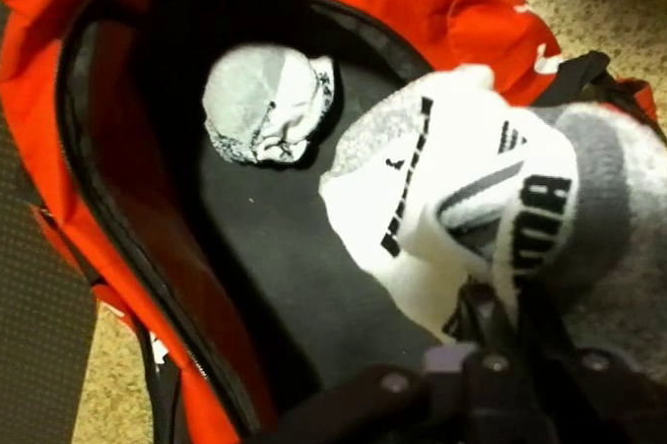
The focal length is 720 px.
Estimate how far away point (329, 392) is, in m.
0.12
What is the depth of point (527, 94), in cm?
43.0
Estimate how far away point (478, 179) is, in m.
0.17
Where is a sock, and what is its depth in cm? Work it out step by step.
Position in the image: (269, 88)
Opposite edges: (203, 102), (331, 105)
Size in the image = √((331 - 203)² + (105 - 102)²) = 128 px
Actual size ≈ 9.2 cm
Distance from the camera = focal length · actual size / size in the image = 720 · 9.2 / 128 = 51.7 cm
